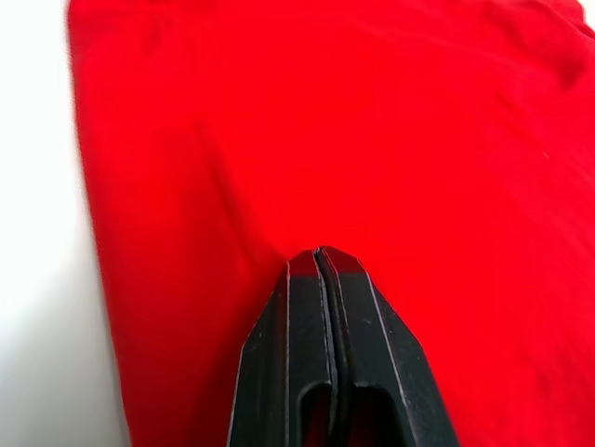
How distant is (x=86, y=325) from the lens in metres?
0.09

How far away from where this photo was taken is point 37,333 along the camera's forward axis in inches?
3.41

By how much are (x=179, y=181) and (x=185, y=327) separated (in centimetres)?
4.2

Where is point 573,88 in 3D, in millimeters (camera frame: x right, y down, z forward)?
(141, -68, 186)

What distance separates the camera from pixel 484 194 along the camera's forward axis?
5.20 inches

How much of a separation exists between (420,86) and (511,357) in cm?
11.9

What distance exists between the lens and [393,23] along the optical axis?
0.19 metres

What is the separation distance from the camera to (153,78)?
0.13 meters

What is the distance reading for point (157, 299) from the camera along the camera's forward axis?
3.45 inches

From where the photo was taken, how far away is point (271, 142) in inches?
4.74

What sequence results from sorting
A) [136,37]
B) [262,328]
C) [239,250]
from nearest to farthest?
[262,328], [239,250], [136,37]

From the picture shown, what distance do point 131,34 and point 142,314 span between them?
10.8cm

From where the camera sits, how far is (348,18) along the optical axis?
0.575ft

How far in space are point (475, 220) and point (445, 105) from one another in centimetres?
6.1

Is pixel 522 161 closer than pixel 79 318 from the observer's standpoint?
No

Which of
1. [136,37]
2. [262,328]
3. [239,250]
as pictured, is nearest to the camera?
[262,328]

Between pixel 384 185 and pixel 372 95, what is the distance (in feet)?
0.15

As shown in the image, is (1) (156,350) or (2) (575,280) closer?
(1) (156,350)

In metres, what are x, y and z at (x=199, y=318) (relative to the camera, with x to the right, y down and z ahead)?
(-0.024, 0.024, 0.087)

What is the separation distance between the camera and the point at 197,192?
10.3cm

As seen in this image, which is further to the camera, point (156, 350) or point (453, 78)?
point (453, 78)

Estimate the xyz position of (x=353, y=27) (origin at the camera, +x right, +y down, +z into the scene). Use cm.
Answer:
(2.6, -9.1, 17.1)

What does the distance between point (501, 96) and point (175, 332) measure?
17.2cm
